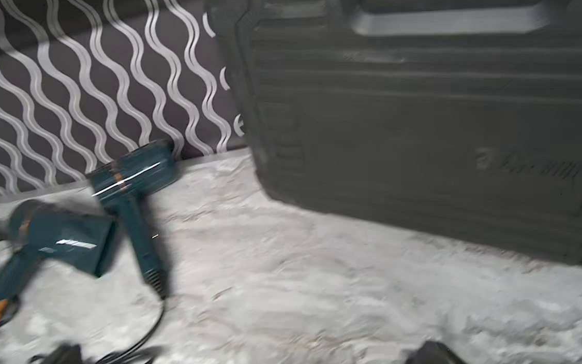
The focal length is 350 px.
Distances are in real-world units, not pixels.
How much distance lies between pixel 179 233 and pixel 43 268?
7.92 inches

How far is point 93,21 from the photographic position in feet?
1.496

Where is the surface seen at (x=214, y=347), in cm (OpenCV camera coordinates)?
(-8.1, 15.7, 35.6)

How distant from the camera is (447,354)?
9.5 centimetres

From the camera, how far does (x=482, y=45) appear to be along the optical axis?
24.4cm

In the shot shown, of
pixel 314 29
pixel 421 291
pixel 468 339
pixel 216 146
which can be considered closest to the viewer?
pixel 314 29

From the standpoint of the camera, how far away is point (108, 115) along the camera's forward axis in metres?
0.550

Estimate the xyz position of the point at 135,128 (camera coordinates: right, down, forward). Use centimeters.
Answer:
(-27.3, -8.7, 57.4)

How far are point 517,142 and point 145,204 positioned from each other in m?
0.455

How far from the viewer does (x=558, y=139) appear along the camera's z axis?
26.7cm

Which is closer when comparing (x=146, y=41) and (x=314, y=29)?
(x=314, y=29)

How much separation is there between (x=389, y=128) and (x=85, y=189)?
0.501 meters

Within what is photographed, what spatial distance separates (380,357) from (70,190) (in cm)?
53.3

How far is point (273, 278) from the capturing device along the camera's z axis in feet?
1.303

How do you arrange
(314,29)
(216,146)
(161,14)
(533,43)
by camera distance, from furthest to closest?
(216,146), (161,14), (314,29), (533,43)

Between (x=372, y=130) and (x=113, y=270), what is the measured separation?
36.0 centimetres

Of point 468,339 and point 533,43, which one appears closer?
point 533,43

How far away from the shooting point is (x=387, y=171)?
0.359 metres

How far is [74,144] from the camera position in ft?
1.876

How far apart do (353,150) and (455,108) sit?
0.103 meters

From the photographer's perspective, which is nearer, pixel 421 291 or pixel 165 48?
pixel 421 291

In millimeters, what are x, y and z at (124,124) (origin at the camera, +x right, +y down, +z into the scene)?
(-288, -93, 565)

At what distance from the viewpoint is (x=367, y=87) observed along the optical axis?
308 mm
